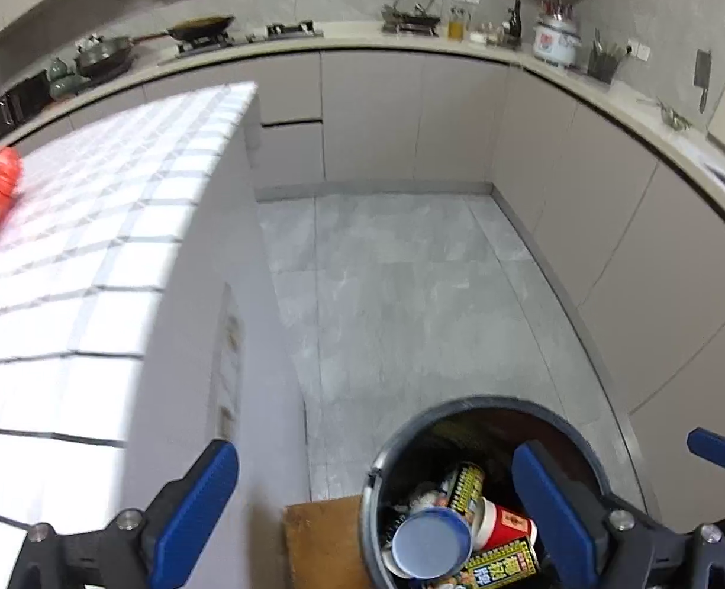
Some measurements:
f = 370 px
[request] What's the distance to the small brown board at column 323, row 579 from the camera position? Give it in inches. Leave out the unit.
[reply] 15.2
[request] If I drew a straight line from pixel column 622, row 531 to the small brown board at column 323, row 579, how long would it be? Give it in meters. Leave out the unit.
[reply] 0.489
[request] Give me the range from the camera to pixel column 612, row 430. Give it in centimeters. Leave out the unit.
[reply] 95.9
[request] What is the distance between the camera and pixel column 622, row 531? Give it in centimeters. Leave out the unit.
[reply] 5.2
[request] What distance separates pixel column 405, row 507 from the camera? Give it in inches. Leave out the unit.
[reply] 16.9
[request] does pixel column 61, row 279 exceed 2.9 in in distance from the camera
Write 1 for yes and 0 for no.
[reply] 1
